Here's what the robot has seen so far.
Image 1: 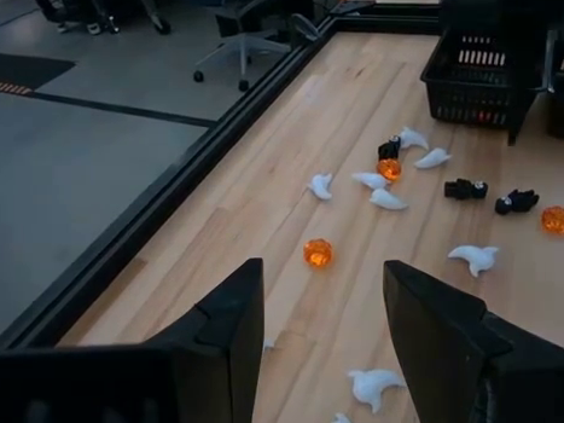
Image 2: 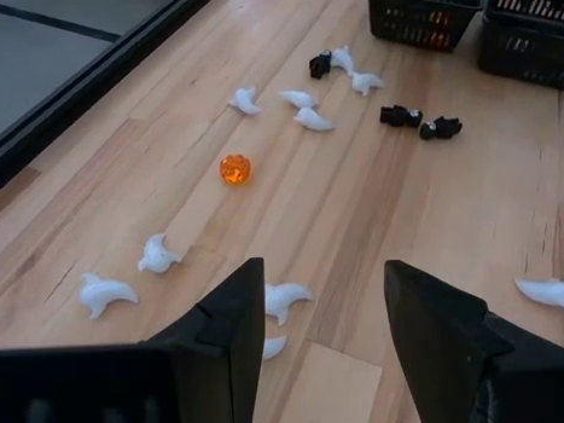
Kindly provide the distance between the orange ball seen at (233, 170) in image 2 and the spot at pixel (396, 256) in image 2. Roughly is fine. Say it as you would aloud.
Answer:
five inches
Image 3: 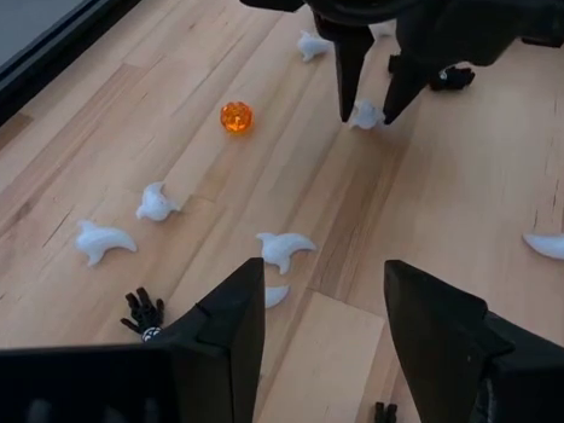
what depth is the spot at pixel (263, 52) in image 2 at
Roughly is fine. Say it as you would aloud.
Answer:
sixteen inches
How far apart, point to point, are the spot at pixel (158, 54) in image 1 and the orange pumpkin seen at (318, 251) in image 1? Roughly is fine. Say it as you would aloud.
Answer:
one hundred twenty-three inches
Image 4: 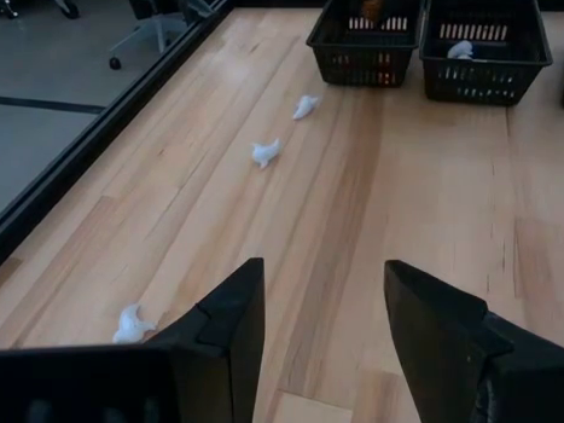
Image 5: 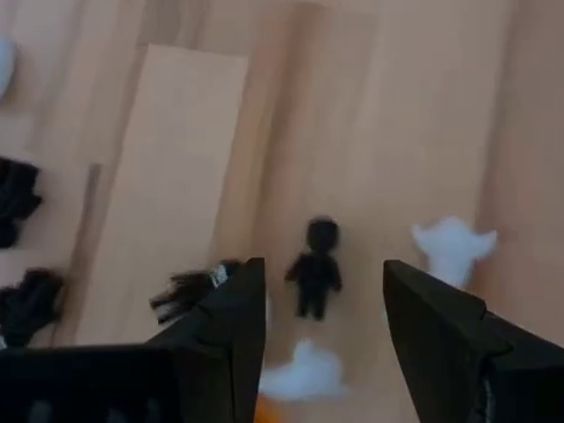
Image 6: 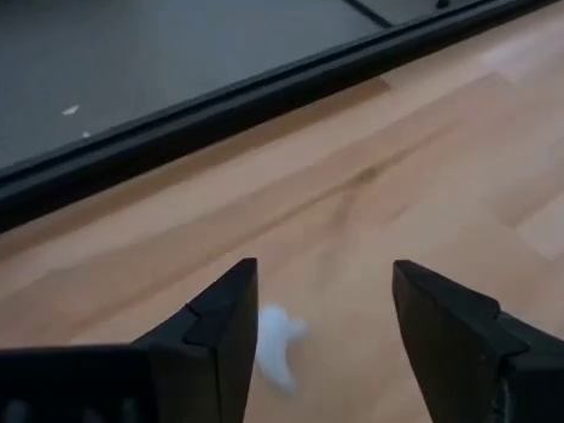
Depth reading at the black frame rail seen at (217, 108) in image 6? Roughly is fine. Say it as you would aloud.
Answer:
nine inches
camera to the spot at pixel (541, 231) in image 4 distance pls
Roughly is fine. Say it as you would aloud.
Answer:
eleven inches
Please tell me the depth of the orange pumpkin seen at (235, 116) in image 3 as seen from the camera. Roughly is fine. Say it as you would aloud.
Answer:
eleven inches
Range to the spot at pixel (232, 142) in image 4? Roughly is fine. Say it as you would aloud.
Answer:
fifteen inches
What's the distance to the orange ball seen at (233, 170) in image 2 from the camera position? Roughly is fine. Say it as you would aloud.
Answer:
eleven inches
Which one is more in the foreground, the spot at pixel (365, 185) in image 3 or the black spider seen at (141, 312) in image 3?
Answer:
the black spider seen at (141, 312) in image 3
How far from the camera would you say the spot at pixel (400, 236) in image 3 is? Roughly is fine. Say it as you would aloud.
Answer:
nine inches
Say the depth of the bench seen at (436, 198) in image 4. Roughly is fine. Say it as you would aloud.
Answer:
twelve inches
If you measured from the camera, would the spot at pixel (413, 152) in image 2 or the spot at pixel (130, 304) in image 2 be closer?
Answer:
the spot at pixel (130, 304) in image 2
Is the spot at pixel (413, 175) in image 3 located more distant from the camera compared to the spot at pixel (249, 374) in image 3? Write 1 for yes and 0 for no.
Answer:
1
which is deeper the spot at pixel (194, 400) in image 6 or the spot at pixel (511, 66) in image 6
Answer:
the spot at pixel (511, 66) in image 6
